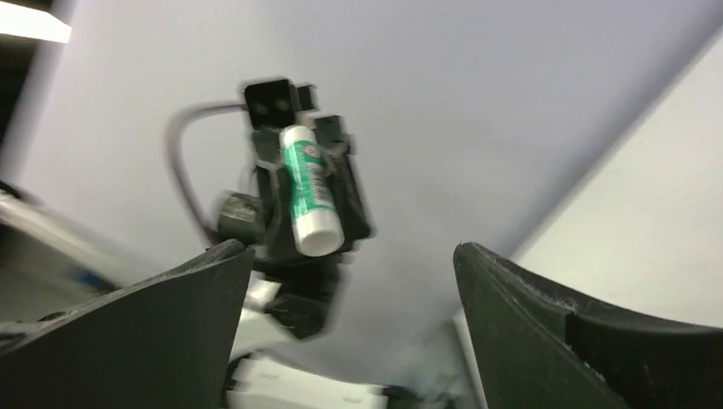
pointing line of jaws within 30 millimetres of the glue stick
yes
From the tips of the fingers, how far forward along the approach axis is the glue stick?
18 millimetres
